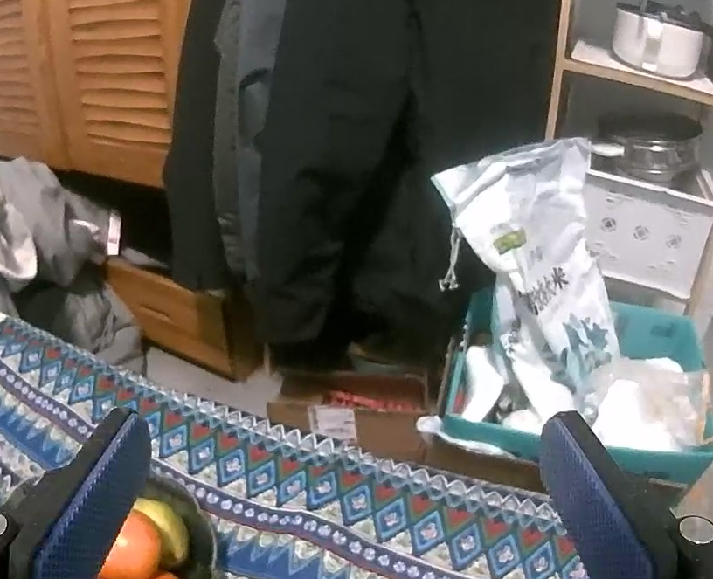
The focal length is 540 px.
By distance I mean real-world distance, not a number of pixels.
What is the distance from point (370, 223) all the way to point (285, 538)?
0.441 meters

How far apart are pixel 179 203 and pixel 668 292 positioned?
29.97 inches

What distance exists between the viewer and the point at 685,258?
2.289ft

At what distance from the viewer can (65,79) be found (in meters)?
0.858

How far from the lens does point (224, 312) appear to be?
0.989m

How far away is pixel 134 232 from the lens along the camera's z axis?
3.725 ft

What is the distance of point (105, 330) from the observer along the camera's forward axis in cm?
104.3

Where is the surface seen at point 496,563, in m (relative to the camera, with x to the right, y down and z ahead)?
(0.125, 0.244, 0.425)

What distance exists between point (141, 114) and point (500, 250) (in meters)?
0.628

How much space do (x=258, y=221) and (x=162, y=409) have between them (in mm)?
266

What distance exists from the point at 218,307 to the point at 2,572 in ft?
3.097

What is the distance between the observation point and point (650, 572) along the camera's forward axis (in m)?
0.064

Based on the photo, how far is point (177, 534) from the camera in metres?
0.403

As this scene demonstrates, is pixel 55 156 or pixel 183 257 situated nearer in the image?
pixel 183 257

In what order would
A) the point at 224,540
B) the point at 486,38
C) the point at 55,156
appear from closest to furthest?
1. the point at 224,540
2. the point at 486,38
3. the point at 55,156

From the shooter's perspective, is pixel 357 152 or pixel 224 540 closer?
pixel 224 540

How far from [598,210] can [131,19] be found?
0.780m

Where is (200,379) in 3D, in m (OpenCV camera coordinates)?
(-0.333, 0.194, 1.112)

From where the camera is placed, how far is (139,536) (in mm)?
346

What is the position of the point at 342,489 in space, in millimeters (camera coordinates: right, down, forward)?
(-12, 184, 473)

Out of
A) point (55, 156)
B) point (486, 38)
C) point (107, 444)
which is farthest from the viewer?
point (55, 156)

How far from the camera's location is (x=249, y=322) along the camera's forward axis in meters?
1.063

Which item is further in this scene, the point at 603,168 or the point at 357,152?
the point at 603,168
